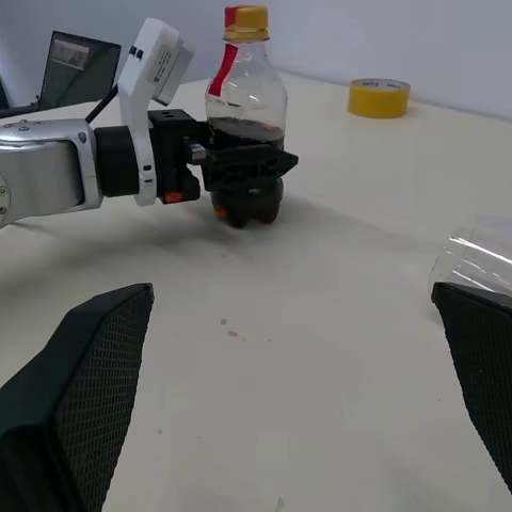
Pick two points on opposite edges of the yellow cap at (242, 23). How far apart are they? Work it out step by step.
Real size ≈ 3.0 cm
Endpoints: (225, 23), (267, 23)
Apparent size = 267 − 225 = 42 px
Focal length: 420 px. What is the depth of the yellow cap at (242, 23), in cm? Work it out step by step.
Distance = focal length × real size / apparent size = 420 × 3.0 / 42 = 30.0 cm
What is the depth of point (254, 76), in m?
0.31
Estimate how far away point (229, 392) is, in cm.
23.0
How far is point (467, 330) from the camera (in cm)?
8.8
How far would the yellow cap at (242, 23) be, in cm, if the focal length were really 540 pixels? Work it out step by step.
Distance = focal length × real size / apparent size = 540 × 3.0 / 42 = 38.6 cm
